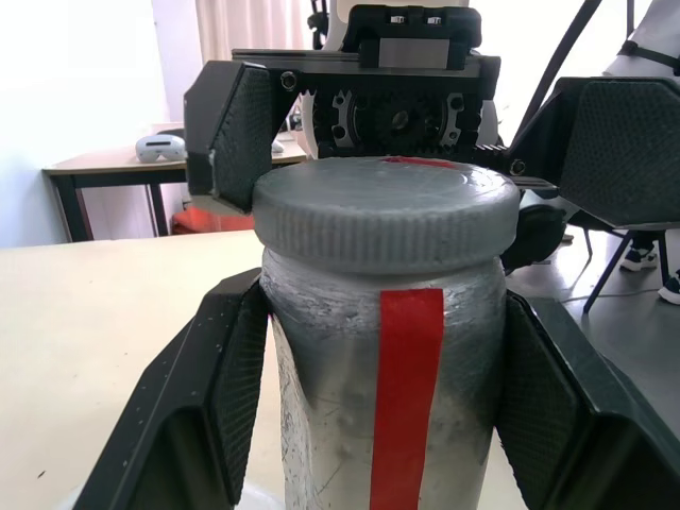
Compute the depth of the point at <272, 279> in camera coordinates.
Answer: Around 80 millimeters
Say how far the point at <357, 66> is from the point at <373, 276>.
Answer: Around 79 millimeters
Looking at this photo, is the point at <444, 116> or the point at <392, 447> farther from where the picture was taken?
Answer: The point at <444, 116>
